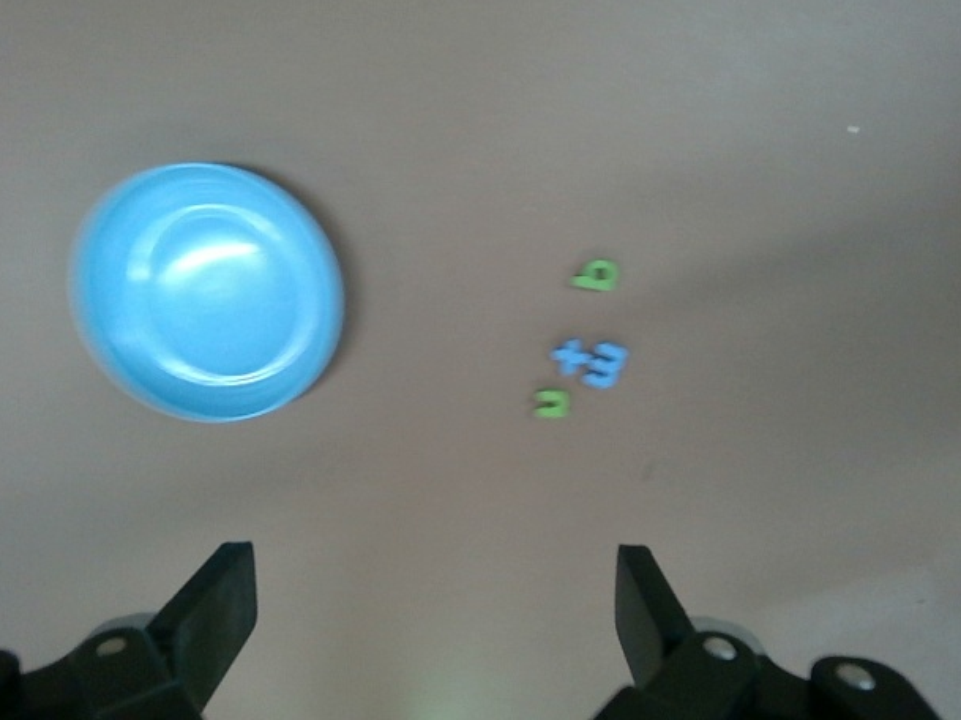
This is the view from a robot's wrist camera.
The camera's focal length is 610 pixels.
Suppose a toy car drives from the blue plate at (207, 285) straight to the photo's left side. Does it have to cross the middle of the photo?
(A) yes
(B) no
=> B
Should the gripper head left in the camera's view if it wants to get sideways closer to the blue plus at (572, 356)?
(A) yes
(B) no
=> B
